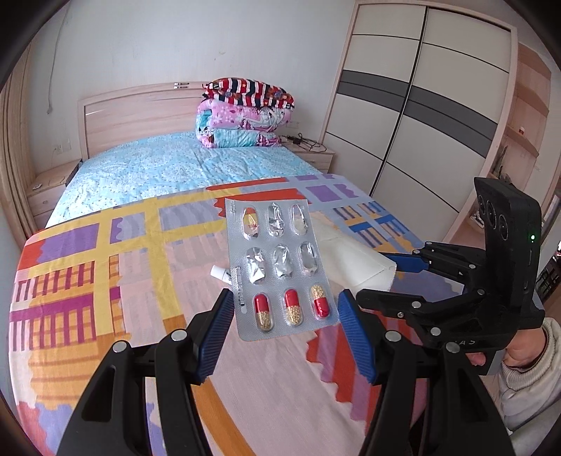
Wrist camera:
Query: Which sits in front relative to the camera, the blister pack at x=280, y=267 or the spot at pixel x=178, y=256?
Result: the blister pack at x=280, y=267
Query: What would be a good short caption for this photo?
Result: A blister pack of capsules is held up by a gripper above a colourful patterned rug.
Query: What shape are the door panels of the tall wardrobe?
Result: The wardrobe's door panels are rectangular.
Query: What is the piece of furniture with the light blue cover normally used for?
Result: It is normally used for sleeping or resting on.
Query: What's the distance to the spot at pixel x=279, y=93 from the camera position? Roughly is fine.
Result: 132 cm
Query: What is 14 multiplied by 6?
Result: 84
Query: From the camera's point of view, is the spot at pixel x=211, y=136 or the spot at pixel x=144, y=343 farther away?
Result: the spot at pixel x=211, y=136
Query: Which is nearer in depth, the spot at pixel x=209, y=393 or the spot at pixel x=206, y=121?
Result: the spot at pixel x=209, y=393
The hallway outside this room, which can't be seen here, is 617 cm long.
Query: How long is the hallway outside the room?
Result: 617 cm
